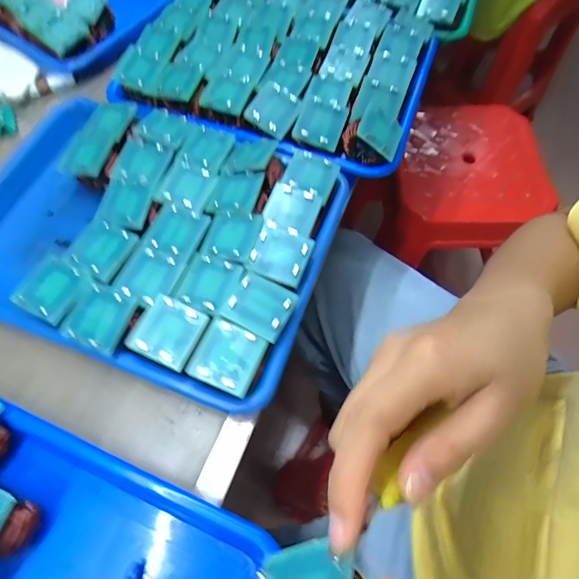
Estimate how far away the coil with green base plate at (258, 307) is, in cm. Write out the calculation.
Endpoints: (231, 291), (288, 320)
True span ≈ 4.9 cm
Apparent span = √((288 - 231)² + (320 - 291)²) = 64 px
Focal length ≈ 390 px
Depth = focal length · true span / apparent span = 390 · 4.9 / 64 = 29.9 cm
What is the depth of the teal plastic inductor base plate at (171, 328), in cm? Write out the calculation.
Endpoints: (139, 317), (196, 346)
True span ≈ 4.8 cm
Apparent span = √((196 - 139)² + (346 - 317)²) = 64 px
Depth = focal length · true span / apparent span = 390 · 4.8 / 64 = 29.2 cm
